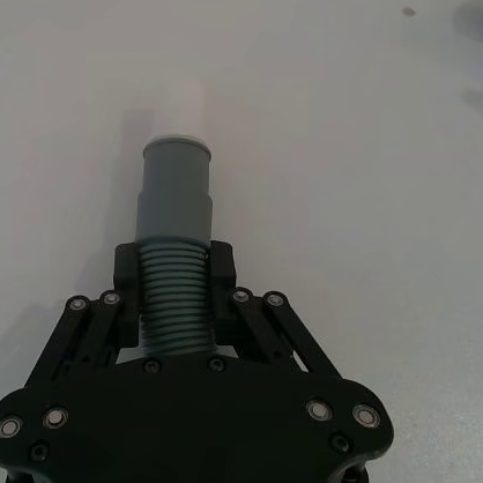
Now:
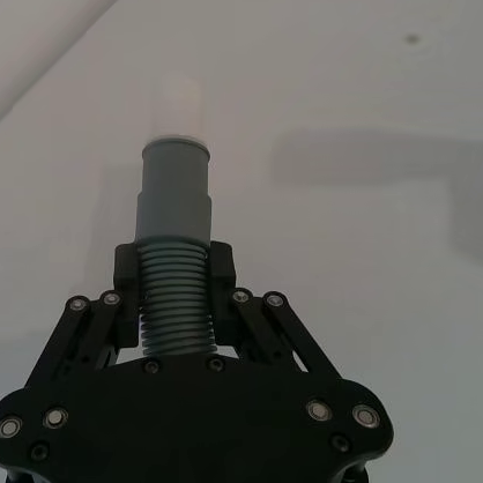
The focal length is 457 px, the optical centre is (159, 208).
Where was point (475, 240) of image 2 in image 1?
[449, 227]
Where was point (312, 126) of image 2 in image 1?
[308, 75]
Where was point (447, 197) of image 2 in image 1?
[430, 178]
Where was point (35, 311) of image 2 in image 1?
out of view
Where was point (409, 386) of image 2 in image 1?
[357, 359]
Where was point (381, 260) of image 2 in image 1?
[354, 224]
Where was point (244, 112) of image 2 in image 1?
[240, 42]
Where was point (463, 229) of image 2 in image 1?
[440, 213]
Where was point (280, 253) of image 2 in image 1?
[248, 191]
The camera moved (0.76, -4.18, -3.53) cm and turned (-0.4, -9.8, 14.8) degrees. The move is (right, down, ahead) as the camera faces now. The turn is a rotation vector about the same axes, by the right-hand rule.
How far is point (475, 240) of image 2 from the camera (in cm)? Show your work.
Same point in image 1: (449, 227)
Lens distortion: small
Without the rotation = (449, 227) rotated by (0.4, 9.8, -14.8) degrees = (566, 130)
Disparity in y = 130 - 240 = -110 px
Pixels from centre = 130 - 208 = -78 px
Depth = (focal length * move down - pixels from centre * move ahead) / disparity = (457 * (-4.18) - (-78) * (-3.53)) / (-110) = (-1910.26 - 275.34) / (-110) = -2185.6 / (-110) = 19.9 cm
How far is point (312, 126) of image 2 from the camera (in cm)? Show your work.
Same point in image 1: (308, 75)
Lens distortion: small
Without the rotation = (308, 75) rotated by (0.4, 9.8, -14.8) degrees = (356, 16)
Disparity in y = 16 - 126 = -110 px
Pixels from centre = 16 - 208 = -192 px
Depth = (focal length * move down - pixels from centre * move ahead) / disparity = (457 * (-4.18) - (-192) * (-3.53)) / (-110) = (-1910.26 - 677.76) / (-110) = -2588.02 / (-110) = 23.5 cm
